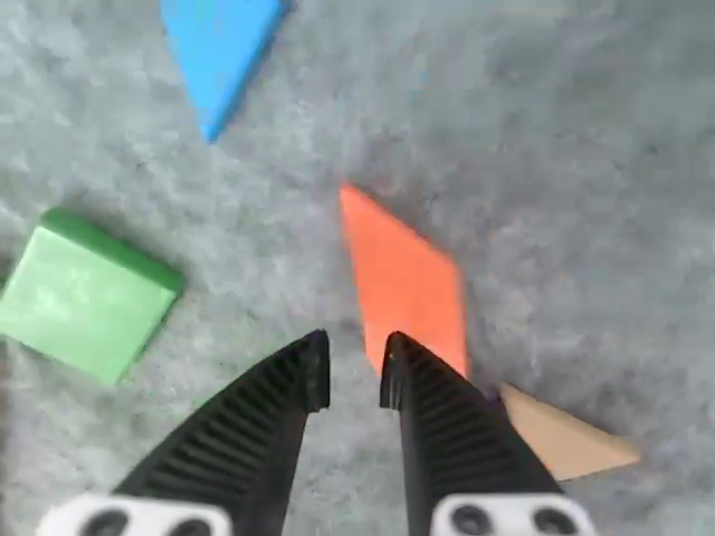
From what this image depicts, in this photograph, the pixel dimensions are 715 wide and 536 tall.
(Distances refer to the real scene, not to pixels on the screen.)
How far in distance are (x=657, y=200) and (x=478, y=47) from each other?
2.31 inches

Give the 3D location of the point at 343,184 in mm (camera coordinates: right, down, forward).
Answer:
(-6, -21, 125)

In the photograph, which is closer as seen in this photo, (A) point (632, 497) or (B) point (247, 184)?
(B) point (247, 184)

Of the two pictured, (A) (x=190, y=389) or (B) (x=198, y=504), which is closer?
(B) (x=198, y=504)

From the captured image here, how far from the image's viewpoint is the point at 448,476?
0.08m

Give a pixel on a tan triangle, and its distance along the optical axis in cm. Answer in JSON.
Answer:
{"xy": [564, 442], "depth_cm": 14.6}

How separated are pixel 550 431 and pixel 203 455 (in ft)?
0.33

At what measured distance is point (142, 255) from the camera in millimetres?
131

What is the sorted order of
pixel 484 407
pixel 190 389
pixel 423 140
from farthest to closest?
pixel 190 389 → pixel 423 140 → pixel 484 407

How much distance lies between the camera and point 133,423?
15.4cm

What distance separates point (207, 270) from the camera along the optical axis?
135 mm

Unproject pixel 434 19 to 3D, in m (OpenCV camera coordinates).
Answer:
(0.014, -0.054, 0.111)

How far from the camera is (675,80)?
0.12 m

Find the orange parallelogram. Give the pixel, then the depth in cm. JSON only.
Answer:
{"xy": [404, 279], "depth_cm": 13.1}

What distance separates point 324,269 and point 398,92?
1.90 inches

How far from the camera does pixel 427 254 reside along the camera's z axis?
0.13 m

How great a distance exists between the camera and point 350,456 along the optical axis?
15.7 cm

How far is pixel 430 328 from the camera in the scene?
136 mm

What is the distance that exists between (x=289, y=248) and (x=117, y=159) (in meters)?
0.05
